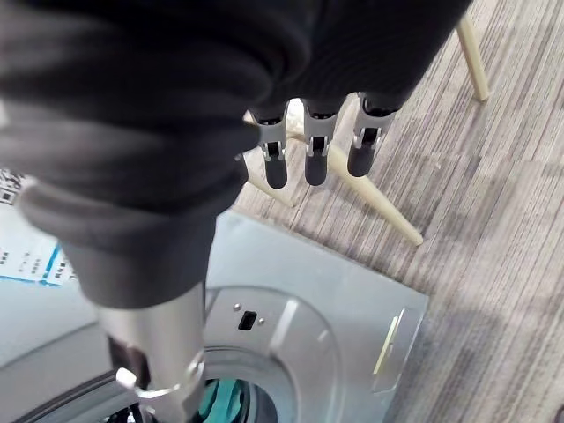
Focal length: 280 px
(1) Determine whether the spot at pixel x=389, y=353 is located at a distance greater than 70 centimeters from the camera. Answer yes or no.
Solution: No
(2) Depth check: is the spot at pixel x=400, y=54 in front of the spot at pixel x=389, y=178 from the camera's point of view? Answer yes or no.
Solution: Yes
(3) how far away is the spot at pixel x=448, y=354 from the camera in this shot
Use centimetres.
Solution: 44.9 centimeters
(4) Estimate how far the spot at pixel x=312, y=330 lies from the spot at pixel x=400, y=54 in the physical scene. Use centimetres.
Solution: 26.5 centimeters
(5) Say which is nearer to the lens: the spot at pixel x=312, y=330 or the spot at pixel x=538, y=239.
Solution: The spot at pixel x=312, y=330
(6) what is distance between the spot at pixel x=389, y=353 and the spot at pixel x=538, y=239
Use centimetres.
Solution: 28.8 centimeters
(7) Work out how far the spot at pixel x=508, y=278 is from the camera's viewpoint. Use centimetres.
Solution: 43.2 centimeters
